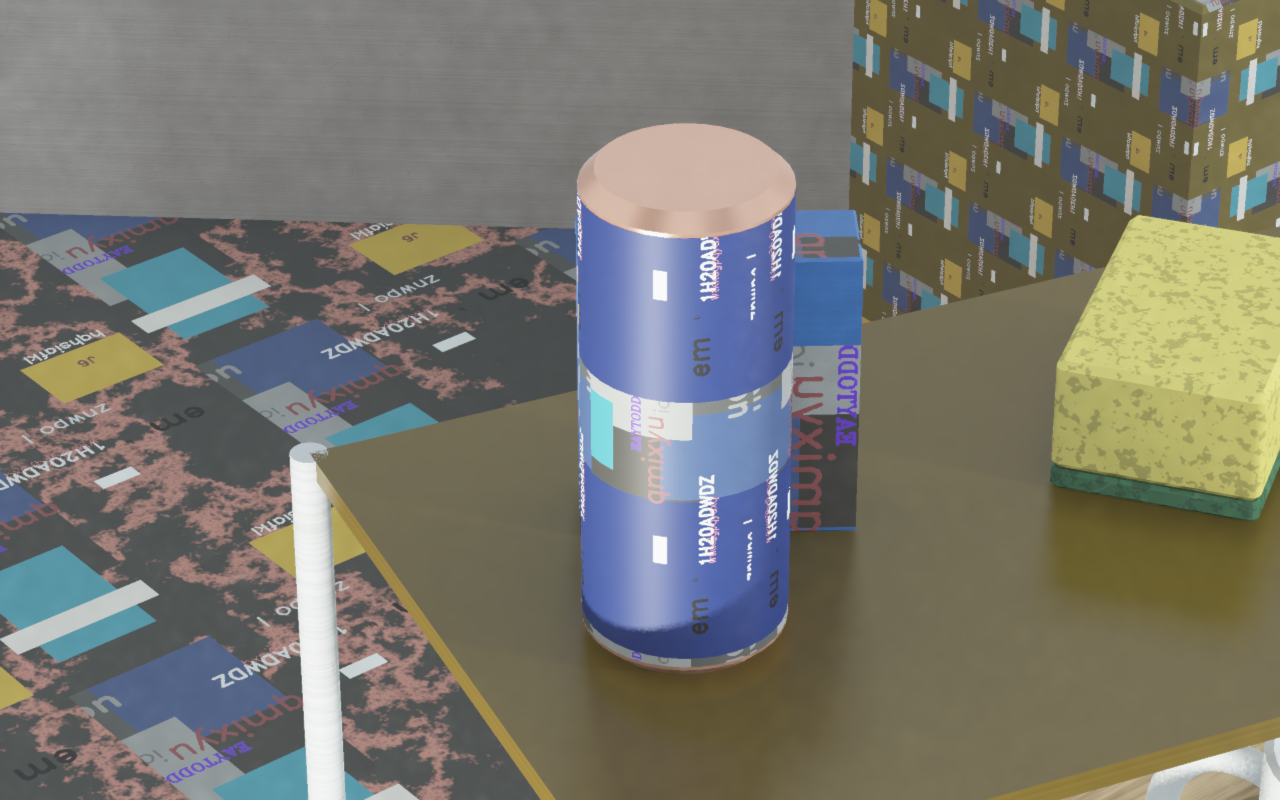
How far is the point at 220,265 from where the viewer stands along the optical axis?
12.995ft

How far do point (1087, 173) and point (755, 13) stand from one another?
3.298 ft

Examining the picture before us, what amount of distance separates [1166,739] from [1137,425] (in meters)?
0.111

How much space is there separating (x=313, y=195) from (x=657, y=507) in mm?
3024

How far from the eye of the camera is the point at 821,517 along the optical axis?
1104mm

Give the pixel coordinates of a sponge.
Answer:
(1175, 373)

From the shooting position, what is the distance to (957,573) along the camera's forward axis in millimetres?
1090

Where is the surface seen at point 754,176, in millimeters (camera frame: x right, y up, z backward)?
(28, 54, -996)

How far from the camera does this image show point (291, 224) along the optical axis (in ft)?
13.219

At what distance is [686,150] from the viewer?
39.67 inches

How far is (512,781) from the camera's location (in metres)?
3.260

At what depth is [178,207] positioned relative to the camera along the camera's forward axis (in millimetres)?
4036

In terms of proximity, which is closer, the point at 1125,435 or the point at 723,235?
the point at 723,235

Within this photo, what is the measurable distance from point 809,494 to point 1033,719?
101mm

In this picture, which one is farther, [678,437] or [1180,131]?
[1180,131]

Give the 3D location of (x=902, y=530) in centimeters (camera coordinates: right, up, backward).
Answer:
(7.0, -3.5, -110.8)

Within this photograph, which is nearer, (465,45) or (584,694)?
(584,694)

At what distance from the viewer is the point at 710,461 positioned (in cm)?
101.4
